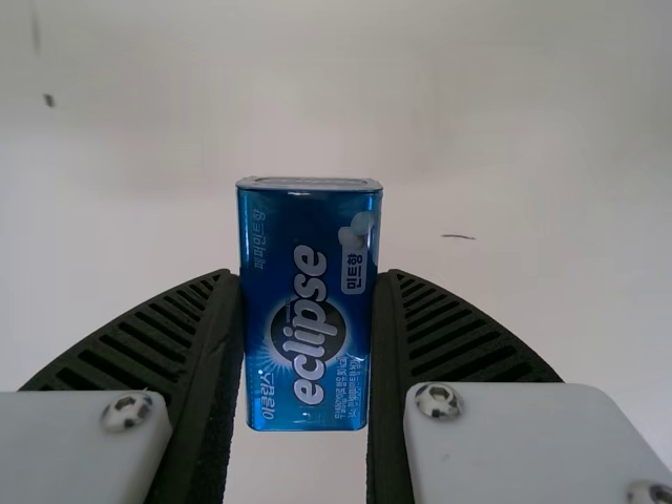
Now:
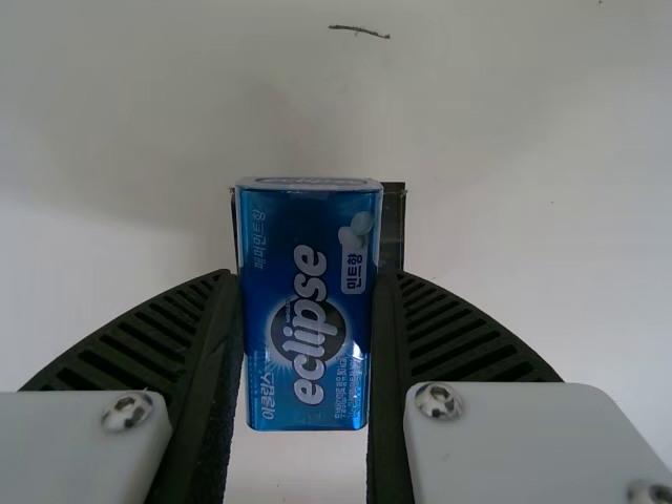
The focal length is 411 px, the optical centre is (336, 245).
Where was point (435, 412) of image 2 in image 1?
on the gripper
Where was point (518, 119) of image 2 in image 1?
[545, 283]
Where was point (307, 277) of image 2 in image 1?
moved
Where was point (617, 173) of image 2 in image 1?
[608, 309]
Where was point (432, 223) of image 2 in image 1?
hidden
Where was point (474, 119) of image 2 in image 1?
[520, 285]
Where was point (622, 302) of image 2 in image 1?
[624, 391]
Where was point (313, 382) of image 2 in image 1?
moved
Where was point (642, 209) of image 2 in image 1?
[627, 330]
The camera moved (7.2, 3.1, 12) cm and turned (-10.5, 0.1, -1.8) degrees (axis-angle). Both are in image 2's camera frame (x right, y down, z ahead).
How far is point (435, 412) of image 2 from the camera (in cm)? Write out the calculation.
Match in image 1: it moves with the camera, so can't triangulate
Depth by eye ≈ 6.5 cm
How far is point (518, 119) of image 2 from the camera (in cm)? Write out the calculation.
Match in image 1: (545, 283)
Lens distortion: small
Without the rotation = (545, 283) rotated by (10.5, -0.1, 1.8) degrees = (544, 214)
Parallax in y = 214 - 119 = 95 px
Pixels from centre = 214 - 245 = -31 px
Depth = (focal length * move down - pixels from centre * move ahead) / parallax = (411 * 3.1 - (-31) * 12) / 95 = (1274.1 - (-372)) / 95 = 1646.1 / 95 = 17.3 cm
